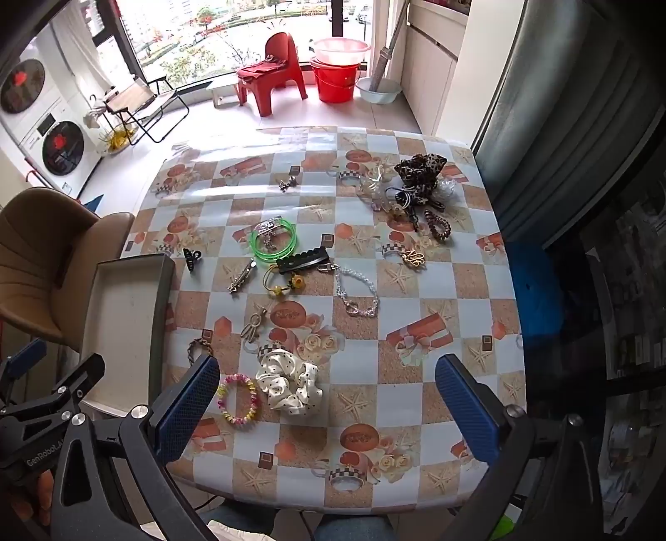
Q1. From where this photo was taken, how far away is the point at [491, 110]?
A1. 15.9 inches

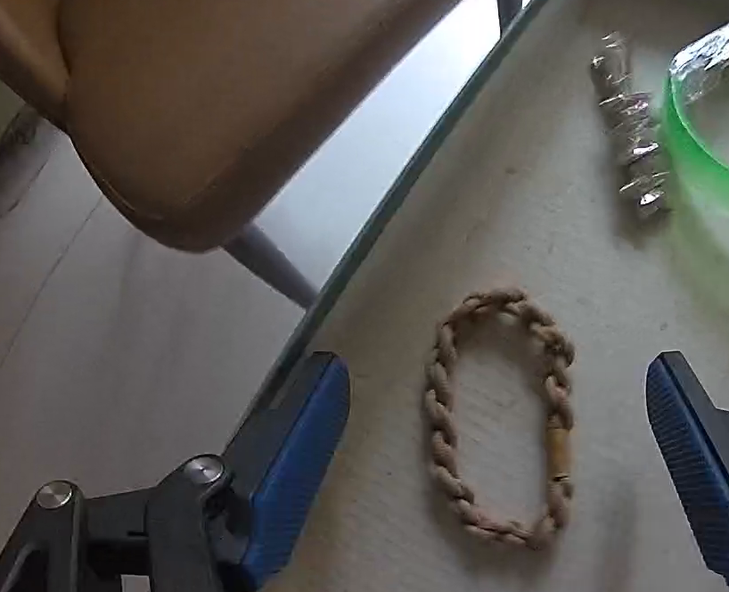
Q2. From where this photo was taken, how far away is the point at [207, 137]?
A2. 13.5 inches

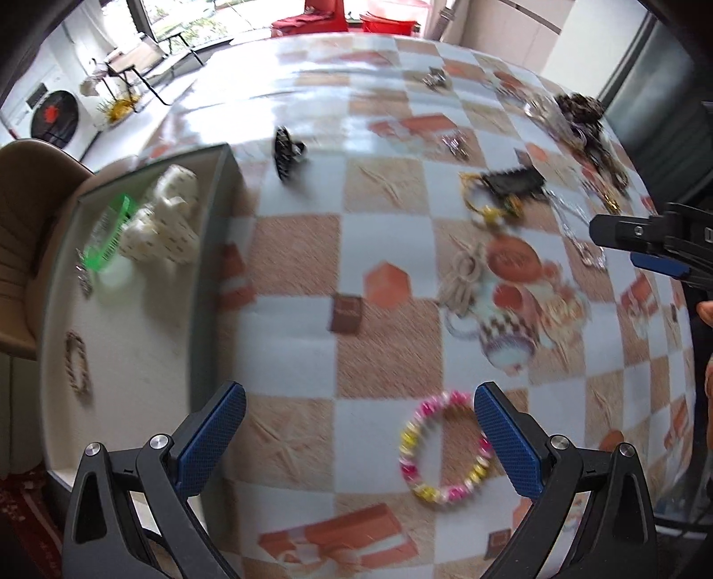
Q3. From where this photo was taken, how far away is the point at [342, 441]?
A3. 5.9 inches

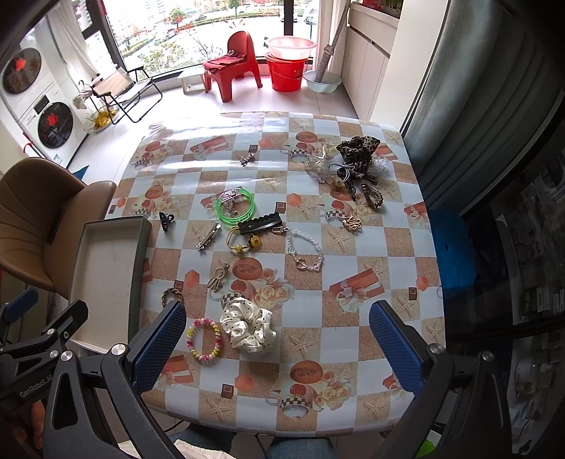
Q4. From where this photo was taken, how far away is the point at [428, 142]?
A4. 16.4 inches

